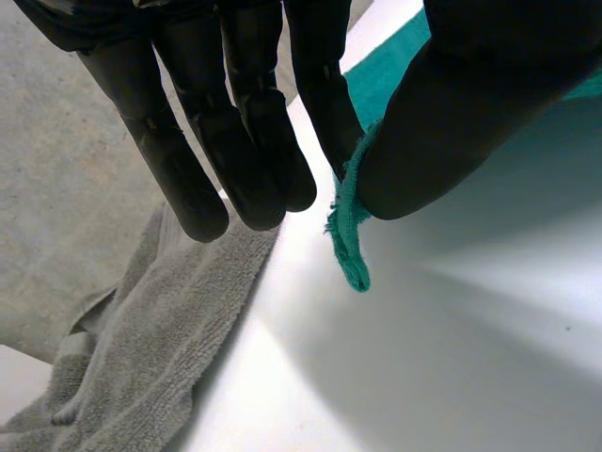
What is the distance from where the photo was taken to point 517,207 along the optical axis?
0.163 metres

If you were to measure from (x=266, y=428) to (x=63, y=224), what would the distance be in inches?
17.96

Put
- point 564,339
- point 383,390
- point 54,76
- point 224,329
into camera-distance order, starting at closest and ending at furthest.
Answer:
point 564,339
point 383,390
point 224,329
point 54,76

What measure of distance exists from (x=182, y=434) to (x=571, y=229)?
9.35 inches

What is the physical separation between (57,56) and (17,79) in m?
0.056

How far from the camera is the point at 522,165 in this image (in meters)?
0.177

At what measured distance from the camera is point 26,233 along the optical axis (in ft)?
1.595

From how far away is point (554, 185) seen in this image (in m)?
0.157

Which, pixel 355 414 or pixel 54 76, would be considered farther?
pixel 54 76

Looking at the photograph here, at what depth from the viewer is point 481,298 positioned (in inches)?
5.82

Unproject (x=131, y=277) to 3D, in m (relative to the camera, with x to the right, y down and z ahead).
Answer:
(-0.168, 0.047, 0.361)

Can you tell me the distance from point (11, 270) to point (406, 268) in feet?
1.743

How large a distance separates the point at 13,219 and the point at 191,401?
41.6 cm

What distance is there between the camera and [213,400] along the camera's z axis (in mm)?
232

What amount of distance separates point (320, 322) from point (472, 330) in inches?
3.42

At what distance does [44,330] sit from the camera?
1.682 feet

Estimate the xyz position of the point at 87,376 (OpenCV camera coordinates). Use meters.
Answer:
(-0.164, 0.112, 0.279)

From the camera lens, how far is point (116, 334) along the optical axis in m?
0.272

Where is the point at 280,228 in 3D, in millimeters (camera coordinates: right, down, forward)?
(-18, -1, 318)

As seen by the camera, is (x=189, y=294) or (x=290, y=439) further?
(x=189, y=294)

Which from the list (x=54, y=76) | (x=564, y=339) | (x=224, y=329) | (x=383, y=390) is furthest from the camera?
(x=54, y=76)

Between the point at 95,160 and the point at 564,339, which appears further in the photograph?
the point at 95,160

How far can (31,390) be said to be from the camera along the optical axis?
1.441 feet
